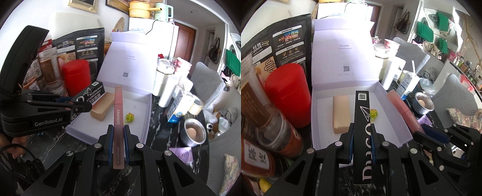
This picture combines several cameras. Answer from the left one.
Operator: Depth estimate for the egg at 193,132, please.
(A) 6.1 cm
(B) 11.5 cm
(C) 40.6 cm
(D) 21.6 cm
Robot: (D)
Operator: At what distance from the camera does the table at 162,120 appear?
(A) 30.1 cm
(B) 14.4 cm
(C) 3.3 cm
(D) 6.9 cm
Robot: (A)
Operator: How much distance separates the camera from the small milk carton at 178,105?
(A) 11.2 cm
(B) 5.1 cm
(C) 24.5 cm
Robot: (C)
Operator: Checking: how far is the slim pink tube at 118,108 from my camera right now?
(A) 43.8 cm
(B) 7.6 cm
(C) 24.4 cm
(D) 13.6 cm
Robot: (D)
Operator: Ranking the surface at 123,142 and the surface at 191,85 by distance from the camera, which comes out farther?
(A) the surface at 191,85
(B) the surface at 123,142
Robot: (A)
Operator: how far away is the table at 162,120 from the slim pink tube at 118,108
(A) 50.4 cm
(B) 23.6 cm
Robot: (B)
Operator: How far does the surface at 129,30 lie from the point of view of this shot?
(A) 136.5 cm
(B) 77.6 cm
(C) 44.1 cm
(D) 25.1 cm
Robot: (C)
